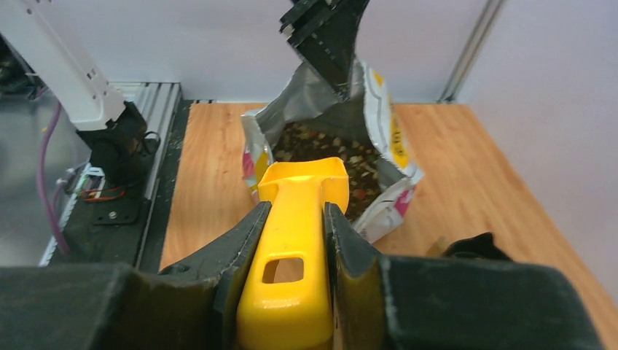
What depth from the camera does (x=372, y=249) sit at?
0.09 metres

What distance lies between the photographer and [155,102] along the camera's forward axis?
722mm

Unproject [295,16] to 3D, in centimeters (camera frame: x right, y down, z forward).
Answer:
(-0.9, -13.7, 27.2)

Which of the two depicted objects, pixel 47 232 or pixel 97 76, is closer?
pixel 97 76

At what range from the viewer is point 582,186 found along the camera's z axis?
53.7cm

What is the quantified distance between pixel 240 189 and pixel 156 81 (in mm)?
402

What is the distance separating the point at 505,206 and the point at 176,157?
2.164ft

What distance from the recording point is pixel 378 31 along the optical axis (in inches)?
28.87

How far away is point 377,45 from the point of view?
0.76m

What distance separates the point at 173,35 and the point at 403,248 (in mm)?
648

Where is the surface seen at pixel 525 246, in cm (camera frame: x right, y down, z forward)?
(39.1, 13.0, 55.1)

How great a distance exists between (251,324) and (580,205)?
0.68 metres

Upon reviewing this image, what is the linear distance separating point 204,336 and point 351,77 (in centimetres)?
29.5

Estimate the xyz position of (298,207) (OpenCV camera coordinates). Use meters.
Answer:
(-0.003, 0.014, 0.125)

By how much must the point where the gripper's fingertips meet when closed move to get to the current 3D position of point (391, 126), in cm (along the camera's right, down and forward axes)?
(9.7, -6.7, 18.0)

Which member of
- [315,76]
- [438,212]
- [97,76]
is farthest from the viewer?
[438,212]

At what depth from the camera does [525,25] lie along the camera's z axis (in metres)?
0.64

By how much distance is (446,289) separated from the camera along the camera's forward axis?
0.105 feet

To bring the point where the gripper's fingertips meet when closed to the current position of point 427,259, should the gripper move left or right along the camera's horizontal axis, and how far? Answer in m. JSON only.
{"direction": "right", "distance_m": 0.019}

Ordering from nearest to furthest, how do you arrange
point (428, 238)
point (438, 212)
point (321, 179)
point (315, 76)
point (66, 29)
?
point (321, 179), point (315, 76), point (66, 29), point (428, 238), point (438, 212)

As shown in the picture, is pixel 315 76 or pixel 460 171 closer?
pixel 315 76

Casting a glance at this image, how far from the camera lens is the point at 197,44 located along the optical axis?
2.314 ft

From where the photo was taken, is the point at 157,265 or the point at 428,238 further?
the point at 428,238

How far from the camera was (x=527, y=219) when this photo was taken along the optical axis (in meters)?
0.59

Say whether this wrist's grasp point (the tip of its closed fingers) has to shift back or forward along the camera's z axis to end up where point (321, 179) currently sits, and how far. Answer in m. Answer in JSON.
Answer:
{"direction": "forward", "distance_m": 0.026}

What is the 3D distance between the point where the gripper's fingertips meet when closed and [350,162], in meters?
0.35

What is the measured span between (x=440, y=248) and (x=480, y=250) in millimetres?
59
